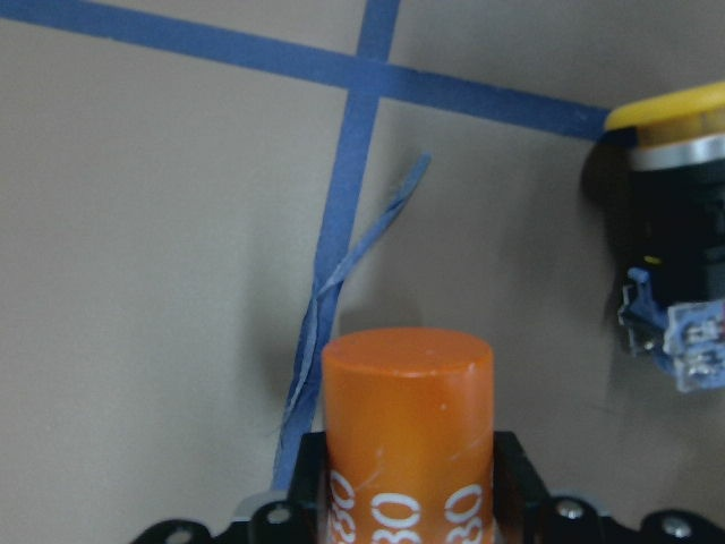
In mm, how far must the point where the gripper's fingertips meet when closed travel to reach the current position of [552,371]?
54

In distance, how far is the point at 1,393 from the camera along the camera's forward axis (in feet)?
0.57

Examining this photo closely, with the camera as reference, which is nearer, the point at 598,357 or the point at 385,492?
the point at 385,492

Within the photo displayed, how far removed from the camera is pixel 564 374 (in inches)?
6.55

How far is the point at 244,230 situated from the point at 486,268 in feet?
0.25

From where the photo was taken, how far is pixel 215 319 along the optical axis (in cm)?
16.9

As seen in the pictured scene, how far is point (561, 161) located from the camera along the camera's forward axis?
6.26 inches

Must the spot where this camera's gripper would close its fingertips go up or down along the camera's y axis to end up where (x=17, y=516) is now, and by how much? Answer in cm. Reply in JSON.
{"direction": "down", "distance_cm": 2.6}

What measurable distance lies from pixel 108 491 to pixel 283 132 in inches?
5.26

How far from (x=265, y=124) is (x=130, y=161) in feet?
0.14

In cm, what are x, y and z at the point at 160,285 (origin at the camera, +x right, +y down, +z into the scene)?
(-6.6, 0.3, 16.9)

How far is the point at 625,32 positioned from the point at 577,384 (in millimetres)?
107

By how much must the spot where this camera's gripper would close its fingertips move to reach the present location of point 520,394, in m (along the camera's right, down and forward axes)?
(0.037, -0.019, 0.008)

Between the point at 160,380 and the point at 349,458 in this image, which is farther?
the point at 160,380

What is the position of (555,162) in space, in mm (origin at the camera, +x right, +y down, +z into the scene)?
(58, -34, 159)

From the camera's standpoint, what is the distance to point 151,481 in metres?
0.18

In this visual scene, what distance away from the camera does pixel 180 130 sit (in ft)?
0.54

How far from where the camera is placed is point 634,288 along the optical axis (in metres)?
0.15

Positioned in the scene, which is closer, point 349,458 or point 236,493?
point 349,458

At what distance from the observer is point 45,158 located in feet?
0.54

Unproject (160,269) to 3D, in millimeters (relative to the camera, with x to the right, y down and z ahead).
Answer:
(-66, -2, 168)

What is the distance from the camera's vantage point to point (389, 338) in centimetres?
14.8

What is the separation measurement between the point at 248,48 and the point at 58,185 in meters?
0.07

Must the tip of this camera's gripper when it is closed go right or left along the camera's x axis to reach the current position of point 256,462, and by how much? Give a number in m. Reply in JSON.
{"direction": "left", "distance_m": 0.049}

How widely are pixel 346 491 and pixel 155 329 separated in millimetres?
85
